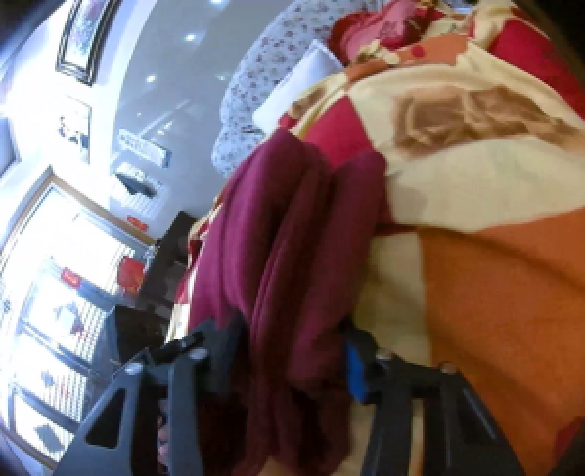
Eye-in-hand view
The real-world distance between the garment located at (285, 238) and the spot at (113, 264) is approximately 2796 millimetres.
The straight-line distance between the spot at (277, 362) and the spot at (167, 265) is 1875 millimetres.
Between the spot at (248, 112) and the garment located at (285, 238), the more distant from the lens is the spot at (248, 112).
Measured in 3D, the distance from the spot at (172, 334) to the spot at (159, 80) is 1373 millimetres.
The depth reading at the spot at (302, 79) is 543 millimetres.
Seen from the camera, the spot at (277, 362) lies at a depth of 93 millimetres.
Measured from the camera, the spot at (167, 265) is 1678 millimetres away.
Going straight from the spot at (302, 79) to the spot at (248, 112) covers 304 millimetres.
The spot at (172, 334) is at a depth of 590 millimetres.
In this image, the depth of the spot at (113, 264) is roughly 2021 millimetres.
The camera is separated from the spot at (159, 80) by 874 millimetres.
